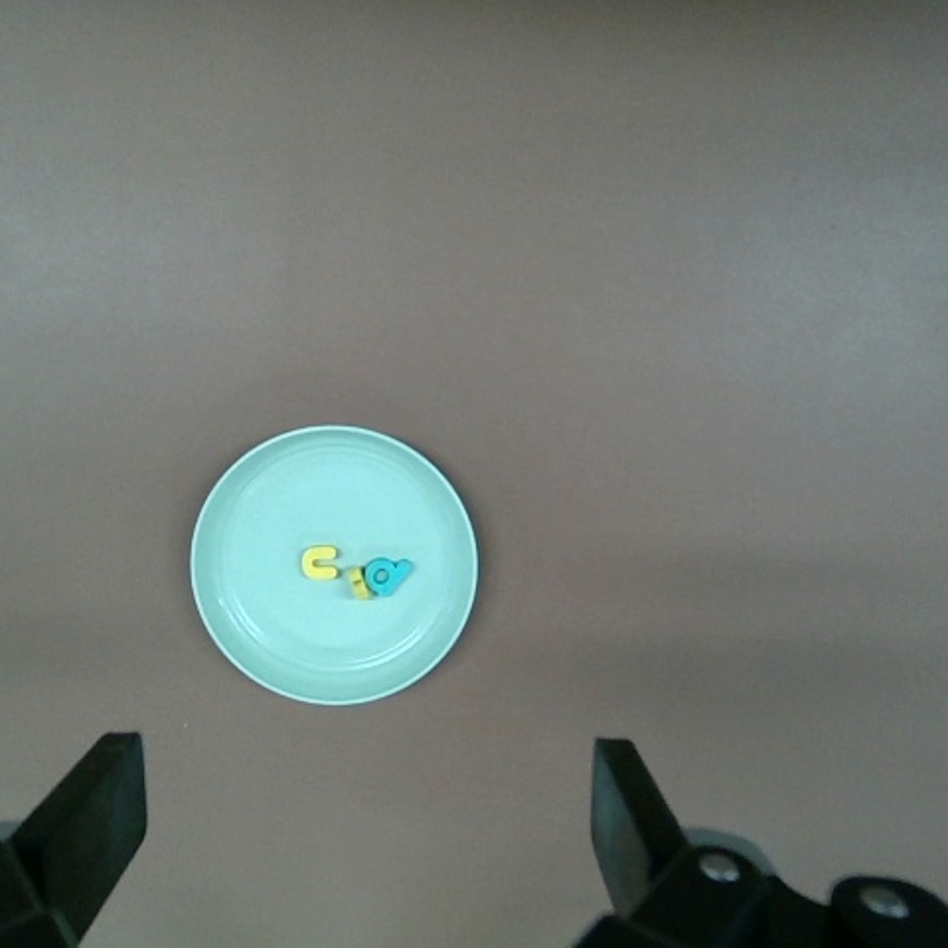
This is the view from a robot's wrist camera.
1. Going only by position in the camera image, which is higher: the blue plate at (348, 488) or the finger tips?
the blue plate at (348, 488)
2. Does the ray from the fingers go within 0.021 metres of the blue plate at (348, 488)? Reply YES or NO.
NO
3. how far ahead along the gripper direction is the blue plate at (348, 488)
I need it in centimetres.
38.0 centimetres
